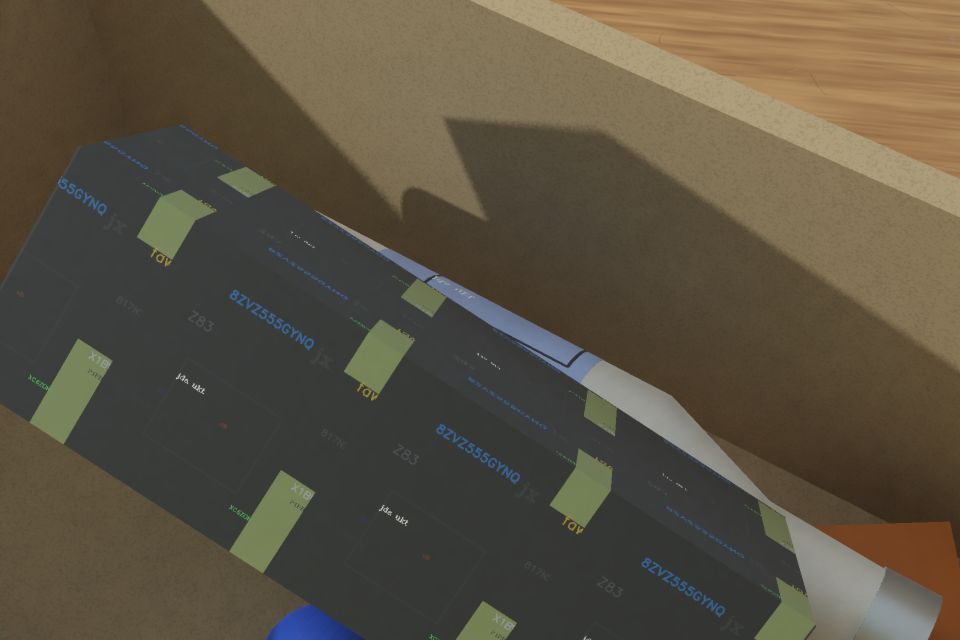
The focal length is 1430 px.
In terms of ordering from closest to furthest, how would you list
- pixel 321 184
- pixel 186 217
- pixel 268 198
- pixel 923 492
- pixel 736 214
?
pixel 186 217 → pixel 268 198 → pixel 736 214 → pixel 923 492 → pixel 321 184

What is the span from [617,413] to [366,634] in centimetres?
9.4

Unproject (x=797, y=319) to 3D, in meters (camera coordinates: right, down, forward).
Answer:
(0.094, 0.000, 0.421)

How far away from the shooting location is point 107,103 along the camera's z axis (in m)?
0.54

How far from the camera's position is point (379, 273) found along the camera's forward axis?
368mm

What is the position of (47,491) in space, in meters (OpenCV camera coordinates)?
(-0.149, 0.059, 0.492)

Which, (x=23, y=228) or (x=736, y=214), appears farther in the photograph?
(x=23, y=228)

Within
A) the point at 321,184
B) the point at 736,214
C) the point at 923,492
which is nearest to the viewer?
the point at 736,214

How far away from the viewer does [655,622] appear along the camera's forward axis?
324 millimetres

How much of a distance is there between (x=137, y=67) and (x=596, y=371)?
216 mm

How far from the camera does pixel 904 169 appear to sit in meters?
0.36

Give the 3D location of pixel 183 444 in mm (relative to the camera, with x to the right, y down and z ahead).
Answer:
(-68, 29, 328)

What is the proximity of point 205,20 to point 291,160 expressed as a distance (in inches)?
2.53

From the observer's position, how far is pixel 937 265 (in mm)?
368

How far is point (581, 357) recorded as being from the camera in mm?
418

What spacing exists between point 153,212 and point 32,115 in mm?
206

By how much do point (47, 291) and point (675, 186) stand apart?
0.571 ft

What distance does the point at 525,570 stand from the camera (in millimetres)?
325

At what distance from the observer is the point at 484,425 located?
1.048ft

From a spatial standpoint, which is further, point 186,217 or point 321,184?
point 321,184

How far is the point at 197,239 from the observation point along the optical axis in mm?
318

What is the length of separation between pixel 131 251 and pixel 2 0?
17.9cm
